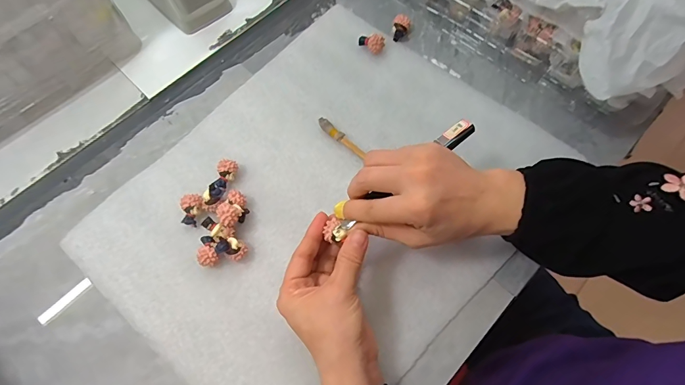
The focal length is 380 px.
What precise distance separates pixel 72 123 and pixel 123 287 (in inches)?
8.24

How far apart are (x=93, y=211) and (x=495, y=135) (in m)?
0.417

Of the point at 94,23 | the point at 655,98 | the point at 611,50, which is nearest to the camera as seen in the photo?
the point at 611,50

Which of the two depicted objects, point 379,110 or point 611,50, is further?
point 379,110

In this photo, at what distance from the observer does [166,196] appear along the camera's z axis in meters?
0.378

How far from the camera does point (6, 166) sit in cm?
40.6

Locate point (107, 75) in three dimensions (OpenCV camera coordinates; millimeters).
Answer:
(-280, -139, 448)

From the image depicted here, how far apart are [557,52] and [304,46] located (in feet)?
0.908

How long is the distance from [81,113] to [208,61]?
153mm

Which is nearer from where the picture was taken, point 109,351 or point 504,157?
point 109,351

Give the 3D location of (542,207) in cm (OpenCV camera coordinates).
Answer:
(14.8, 1.1, 28.0)

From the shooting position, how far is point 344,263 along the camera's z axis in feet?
0.944

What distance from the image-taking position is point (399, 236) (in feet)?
0.960

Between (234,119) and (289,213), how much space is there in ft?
0.426

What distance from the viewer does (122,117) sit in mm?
426

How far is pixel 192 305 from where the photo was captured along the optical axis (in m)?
0.339

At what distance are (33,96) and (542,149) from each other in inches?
21.35

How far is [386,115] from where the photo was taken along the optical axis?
1.360ft

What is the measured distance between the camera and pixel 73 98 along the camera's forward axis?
436 millimetres

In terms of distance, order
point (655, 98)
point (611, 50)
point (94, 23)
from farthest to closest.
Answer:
point (94, 23)
point (655, 98)
point (611, 50)

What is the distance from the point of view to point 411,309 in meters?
0.332

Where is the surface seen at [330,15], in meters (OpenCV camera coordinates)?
(-0.014, -0.222, 0.472)

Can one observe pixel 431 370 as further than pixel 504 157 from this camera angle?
No
